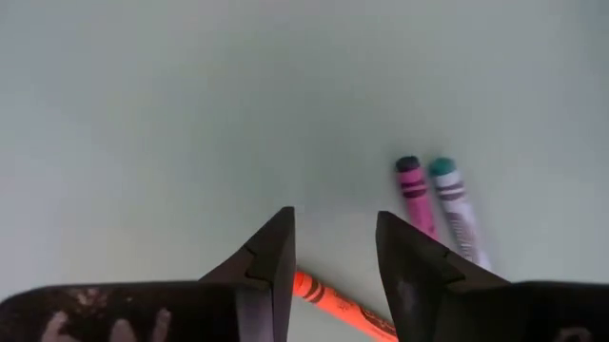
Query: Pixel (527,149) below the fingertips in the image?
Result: no
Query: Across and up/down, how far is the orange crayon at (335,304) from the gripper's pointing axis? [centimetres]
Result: 0.2 cm to the right, 4.7 cm down
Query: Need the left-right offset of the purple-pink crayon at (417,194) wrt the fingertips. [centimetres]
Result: 3.4 cm to the right
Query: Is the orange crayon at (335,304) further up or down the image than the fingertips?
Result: down
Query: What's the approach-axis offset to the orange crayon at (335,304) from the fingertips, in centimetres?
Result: 1.2 cm
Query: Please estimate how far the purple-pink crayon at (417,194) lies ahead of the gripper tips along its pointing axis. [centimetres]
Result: 1.9 cm
